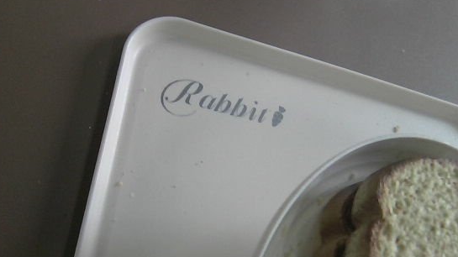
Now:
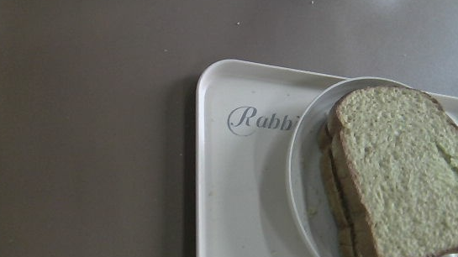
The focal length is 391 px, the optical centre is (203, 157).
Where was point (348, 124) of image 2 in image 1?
moved
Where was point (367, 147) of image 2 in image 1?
moved
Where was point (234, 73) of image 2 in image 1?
[179, 37]
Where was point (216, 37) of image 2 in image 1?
out of view
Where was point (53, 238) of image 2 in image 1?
out of view
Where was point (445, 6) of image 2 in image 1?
out of view
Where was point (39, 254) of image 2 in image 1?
out of view
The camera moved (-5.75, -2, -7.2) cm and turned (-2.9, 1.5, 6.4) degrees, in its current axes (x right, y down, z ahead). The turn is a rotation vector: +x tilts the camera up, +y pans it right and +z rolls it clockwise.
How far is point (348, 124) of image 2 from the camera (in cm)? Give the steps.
Same point in image 1: it moved, so can't triangulate
Estimated depth ~ 30.1 cm
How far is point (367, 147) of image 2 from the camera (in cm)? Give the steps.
Same point in image 1: it moved, so can't triangulate
Estimated depth ~ 29.8 cm
